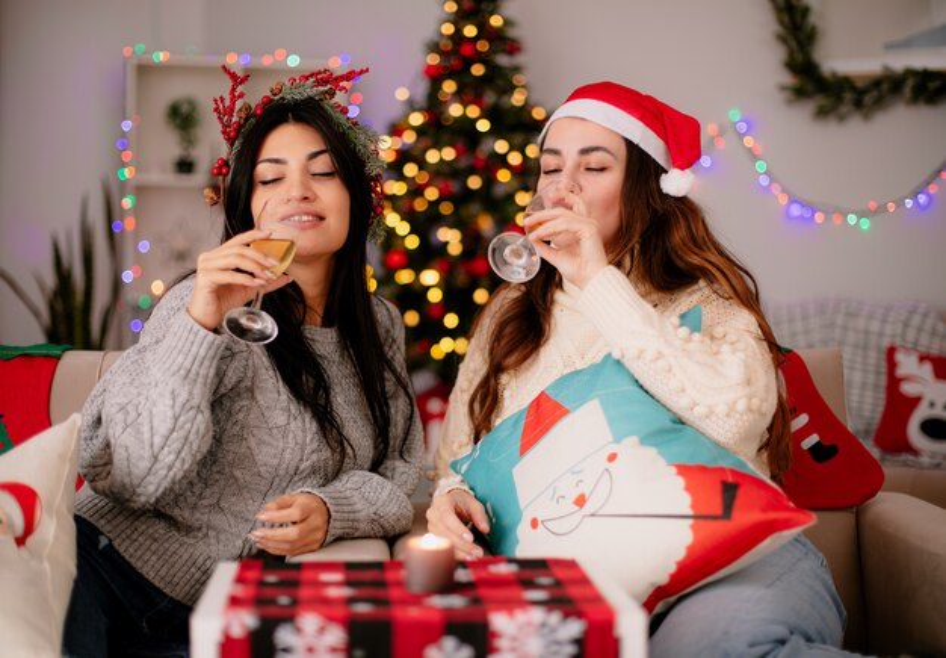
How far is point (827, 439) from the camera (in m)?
2.020
